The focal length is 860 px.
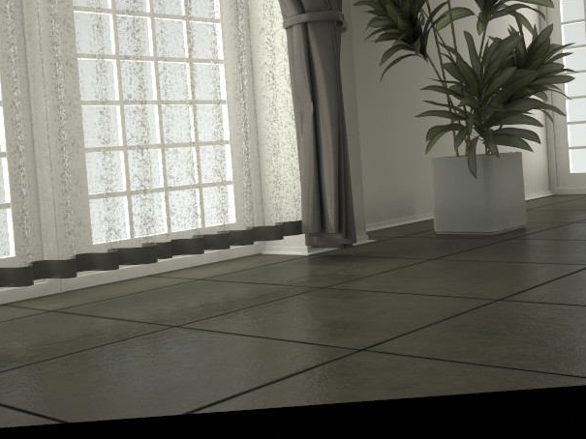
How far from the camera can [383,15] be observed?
3883 mm

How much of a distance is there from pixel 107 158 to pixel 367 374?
1402 mm

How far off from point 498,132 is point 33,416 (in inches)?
107

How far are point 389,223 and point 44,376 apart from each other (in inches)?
112

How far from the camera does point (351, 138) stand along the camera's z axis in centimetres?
377

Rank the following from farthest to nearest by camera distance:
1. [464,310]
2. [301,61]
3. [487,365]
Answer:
[301,61]
[464,310]
[487,365]

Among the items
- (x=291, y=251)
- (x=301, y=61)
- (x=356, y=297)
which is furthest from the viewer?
(x=291, y=251)

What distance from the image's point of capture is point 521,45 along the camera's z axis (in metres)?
3.89

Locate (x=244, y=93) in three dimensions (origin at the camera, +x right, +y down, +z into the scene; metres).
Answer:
(-0.18, -0.47, 3.15)

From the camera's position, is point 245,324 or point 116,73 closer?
point 245,324

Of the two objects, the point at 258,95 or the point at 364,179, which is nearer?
the point at 258,95

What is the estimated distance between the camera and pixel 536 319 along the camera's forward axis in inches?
77.9

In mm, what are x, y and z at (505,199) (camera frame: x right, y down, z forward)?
(956, -89, 3813)

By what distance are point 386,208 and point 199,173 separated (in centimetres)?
169

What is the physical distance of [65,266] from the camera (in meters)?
2.63

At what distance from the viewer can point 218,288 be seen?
9.28 ft

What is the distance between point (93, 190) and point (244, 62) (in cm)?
78

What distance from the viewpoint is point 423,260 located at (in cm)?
311

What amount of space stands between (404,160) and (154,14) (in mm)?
2029

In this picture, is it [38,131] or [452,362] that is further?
[38,131]

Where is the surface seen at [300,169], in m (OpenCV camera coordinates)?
(0.03, -0.20, 3.37)

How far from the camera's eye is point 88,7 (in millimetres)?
2689

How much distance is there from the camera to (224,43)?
316 cm
